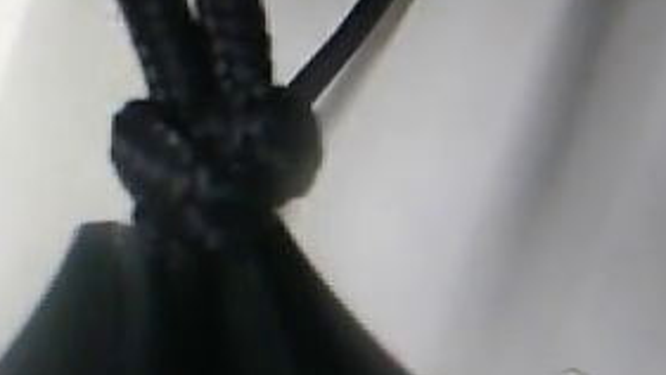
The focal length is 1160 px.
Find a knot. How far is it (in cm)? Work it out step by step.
Position in the image: (207, 172)
Endpoints: (121, 179), (322, 161)
Size in the image = sqrt((322 - 121)^2 + (179 - 161)^2) = 202 px
Actual size ≈ 2.1 cm
Distance from the camera = focal length * actual size / size in the image = 1160 * 2.1 / 202 = 12.1 cm
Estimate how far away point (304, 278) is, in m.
0.102
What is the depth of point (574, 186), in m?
0.235
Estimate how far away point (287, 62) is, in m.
0.270
